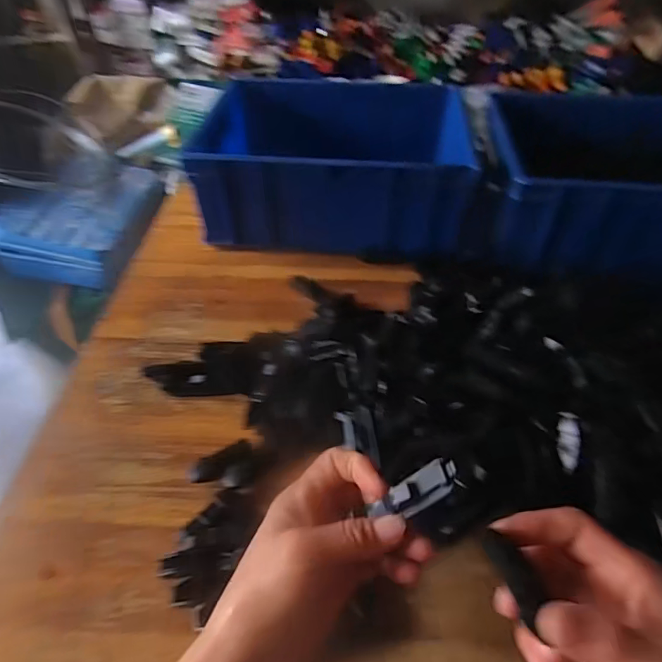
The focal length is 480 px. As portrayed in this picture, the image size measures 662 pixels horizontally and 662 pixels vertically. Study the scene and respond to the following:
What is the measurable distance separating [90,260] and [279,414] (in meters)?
0.957

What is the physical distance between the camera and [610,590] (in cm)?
22.4

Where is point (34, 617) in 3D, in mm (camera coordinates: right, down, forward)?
(-197, 190, 317)

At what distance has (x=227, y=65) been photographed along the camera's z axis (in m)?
1.787

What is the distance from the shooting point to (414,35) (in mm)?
1760

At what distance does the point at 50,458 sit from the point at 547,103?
75.6 centimetres

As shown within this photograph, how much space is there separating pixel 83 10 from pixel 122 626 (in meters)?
1.999

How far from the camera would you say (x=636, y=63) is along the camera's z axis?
1.617 metres

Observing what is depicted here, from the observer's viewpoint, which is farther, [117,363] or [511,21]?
[511,21]

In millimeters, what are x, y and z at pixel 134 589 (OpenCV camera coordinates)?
(-137, 181, 334)

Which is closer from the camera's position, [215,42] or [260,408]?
[260,408]

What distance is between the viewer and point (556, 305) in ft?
1.433

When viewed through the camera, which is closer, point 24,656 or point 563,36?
point 24,656

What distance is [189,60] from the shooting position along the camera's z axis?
1.826 metres

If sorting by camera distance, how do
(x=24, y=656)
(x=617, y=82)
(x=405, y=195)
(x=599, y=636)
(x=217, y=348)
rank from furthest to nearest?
1. (x=617, y=82)
2. (x=405, y=195)
3. (x=217, y=348)
4. (x=24, y=656)
5. (x=599, y=636)

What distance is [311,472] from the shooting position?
0.897ft

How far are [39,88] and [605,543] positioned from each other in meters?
2.025

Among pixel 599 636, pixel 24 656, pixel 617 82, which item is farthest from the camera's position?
pixel 617 82

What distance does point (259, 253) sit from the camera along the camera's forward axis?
628 mm

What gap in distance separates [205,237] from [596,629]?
566 millimetres

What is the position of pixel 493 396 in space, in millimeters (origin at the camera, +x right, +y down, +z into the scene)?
(130, 52, 382)

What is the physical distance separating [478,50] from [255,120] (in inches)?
53.81

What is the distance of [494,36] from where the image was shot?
1758 mm
